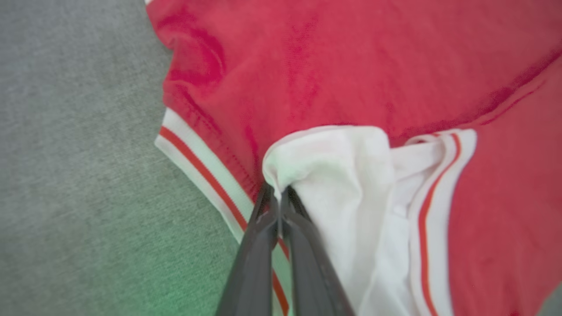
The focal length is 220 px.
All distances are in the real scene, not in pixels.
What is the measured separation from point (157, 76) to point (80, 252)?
9.5cm

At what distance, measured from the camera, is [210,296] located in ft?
0.32

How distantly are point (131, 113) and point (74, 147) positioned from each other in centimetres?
3.4

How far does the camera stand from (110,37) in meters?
0.12

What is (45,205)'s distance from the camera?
103 mm

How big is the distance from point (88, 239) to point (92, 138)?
0.05m

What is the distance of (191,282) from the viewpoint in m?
0.10

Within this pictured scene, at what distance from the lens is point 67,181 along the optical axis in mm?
104

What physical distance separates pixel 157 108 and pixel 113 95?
0.99 inches

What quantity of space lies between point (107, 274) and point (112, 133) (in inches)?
2.71

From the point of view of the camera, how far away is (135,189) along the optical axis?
10.4cm

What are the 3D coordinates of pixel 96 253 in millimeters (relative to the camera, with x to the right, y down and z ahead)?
(-88, 51, 100)

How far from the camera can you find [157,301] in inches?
3.83

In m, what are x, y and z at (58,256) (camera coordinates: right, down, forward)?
(-0.109, 0.054, 0.100)

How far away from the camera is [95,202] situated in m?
0.10

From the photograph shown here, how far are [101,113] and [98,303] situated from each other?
0.09 m

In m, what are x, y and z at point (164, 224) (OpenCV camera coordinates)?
(-0.055, 0.037, 0.102)

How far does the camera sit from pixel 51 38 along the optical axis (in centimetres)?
11.6
